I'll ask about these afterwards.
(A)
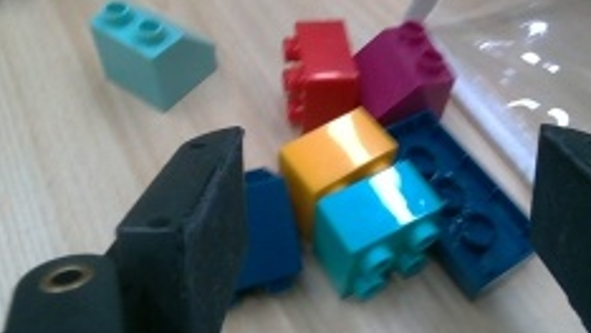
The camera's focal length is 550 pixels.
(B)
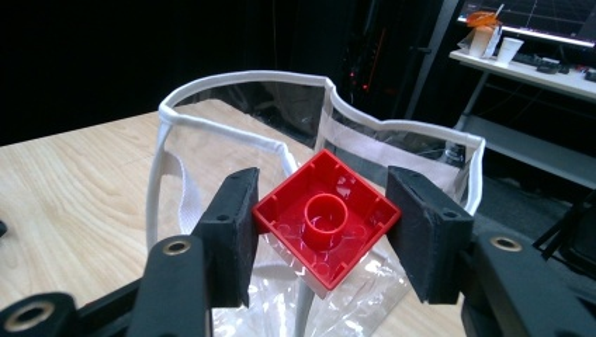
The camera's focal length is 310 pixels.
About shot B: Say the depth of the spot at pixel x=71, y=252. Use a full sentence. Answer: The range from the camera to the spot at pixel x=71, y=252 is 348 millimetres.
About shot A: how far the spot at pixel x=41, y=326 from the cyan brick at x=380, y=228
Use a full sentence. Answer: The distance separating the spot at pixel x=41, y=326 and the cyan brick at x=380, y=228 is roughly 103 millimetres.
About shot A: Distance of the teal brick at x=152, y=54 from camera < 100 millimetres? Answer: No
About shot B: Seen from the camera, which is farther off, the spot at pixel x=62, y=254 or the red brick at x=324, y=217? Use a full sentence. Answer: Of the spot at pixel x=62, y=254 and the red brick at x=324, y=217, the more remote from the camera is the spot at pixel x=62, y=254.
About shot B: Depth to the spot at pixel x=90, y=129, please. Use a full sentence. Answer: The distance between the lens and the spot at pixel x=90, y=129 is 561 millimetres.
